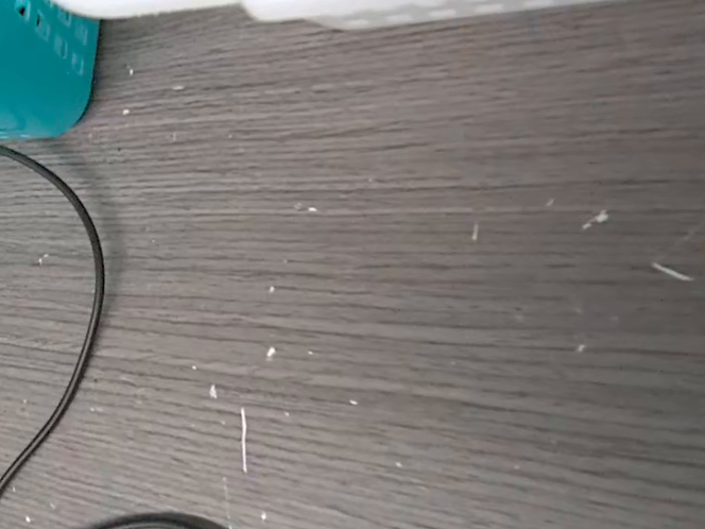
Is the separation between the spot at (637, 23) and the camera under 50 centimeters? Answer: Yep.
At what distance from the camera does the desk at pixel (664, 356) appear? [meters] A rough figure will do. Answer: 0.19 meters.
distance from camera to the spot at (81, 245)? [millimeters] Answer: 240 millimeters.
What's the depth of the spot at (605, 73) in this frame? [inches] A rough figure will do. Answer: 8 inches.
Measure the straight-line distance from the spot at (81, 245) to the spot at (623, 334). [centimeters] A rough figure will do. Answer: 16 centimeters.
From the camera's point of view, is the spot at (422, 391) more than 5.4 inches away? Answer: Yep.
